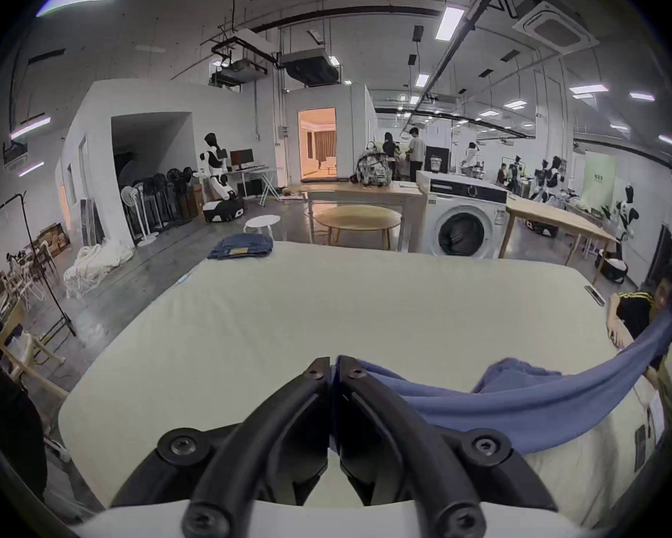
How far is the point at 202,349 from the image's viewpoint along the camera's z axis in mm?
428

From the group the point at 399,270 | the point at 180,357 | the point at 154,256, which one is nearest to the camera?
the point at 180,357

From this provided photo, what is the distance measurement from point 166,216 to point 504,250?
220.35 inches

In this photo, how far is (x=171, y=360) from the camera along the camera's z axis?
1.259ft

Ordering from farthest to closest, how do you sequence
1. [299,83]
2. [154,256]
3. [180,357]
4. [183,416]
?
1. [299,83]
2. [154,256]
3. [180,357]
4. [183,416]

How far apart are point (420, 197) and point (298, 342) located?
4.174 ft

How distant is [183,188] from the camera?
3.272 meters

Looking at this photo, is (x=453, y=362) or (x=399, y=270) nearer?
(x=453, y=362)

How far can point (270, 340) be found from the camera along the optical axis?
0.476 m

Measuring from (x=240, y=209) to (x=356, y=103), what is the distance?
14.514 ft

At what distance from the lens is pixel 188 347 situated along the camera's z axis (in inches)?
16.82

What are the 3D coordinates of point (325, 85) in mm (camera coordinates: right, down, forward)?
(-259, -5195, 4526)

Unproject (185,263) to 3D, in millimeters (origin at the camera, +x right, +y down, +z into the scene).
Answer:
(-1746, -56, 2064)

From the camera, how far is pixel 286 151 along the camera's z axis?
5.655 m

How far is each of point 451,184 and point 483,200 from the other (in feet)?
0.820

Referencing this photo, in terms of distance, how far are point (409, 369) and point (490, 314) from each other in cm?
34.8

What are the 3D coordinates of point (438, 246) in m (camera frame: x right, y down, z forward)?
(0.720, -0.158, 1.377)

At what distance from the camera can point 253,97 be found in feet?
14.168

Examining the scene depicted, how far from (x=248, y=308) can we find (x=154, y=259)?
2.763m

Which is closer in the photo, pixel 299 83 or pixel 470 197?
pixel 470 197

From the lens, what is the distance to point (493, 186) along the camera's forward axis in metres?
1.110

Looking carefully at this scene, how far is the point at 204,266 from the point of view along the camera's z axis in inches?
30.16

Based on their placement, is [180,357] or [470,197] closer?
[180,357]
